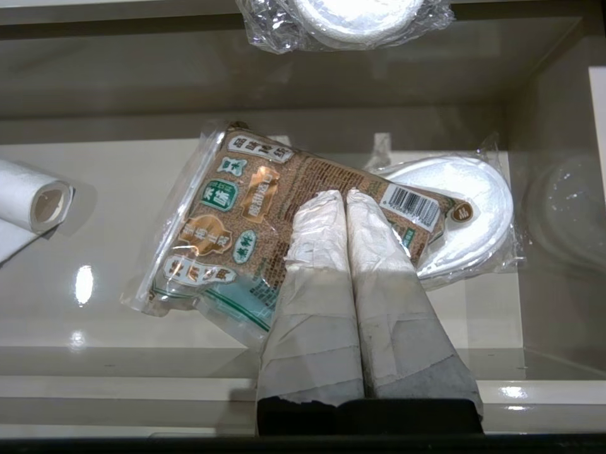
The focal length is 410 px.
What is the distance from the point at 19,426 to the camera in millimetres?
247

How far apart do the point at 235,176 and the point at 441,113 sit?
0.24 m

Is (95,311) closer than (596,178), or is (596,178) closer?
(596,178)

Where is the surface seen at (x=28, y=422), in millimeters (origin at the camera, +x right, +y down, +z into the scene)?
(-166, 118, 250)

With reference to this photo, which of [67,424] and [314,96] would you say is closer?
[67,424]

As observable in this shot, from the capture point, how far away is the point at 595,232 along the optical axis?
12.47 inches

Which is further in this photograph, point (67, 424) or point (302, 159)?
point (302, 159)

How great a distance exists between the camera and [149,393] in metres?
0.30

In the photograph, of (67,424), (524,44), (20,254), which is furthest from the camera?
(20,254)

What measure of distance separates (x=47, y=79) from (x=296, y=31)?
0.28 meters

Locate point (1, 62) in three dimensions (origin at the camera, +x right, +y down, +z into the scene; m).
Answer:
(-0.257, -0.141, 0.357)

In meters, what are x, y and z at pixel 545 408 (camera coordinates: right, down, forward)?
(0.160, 0.120, 0.270)

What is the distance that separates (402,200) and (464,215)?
7.1 cm

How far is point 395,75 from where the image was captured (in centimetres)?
39.2

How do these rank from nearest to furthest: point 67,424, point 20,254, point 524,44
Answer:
point 67,424 → point 524,44 → point 20,254

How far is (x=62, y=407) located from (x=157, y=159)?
0.28m

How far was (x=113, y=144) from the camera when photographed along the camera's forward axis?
1.584 feet

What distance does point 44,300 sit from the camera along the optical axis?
462 mm

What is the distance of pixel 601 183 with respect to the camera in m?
0.30

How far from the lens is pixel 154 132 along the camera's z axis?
18.98 inches

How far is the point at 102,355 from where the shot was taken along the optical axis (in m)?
0.43

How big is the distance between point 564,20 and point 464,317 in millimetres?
285

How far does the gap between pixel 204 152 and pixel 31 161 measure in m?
0.21
